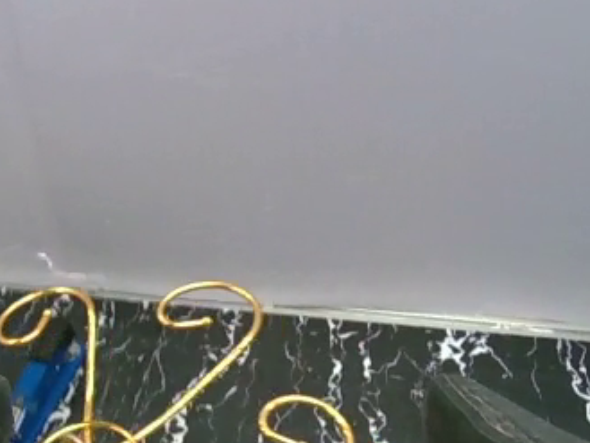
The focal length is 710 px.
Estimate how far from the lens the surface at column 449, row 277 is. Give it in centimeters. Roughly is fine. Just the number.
82

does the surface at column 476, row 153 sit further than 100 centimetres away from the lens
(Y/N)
N.

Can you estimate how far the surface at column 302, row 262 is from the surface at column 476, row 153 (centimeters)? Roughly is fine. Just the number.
23

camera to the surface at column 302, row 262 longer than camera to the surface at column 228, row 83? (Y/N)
Y.

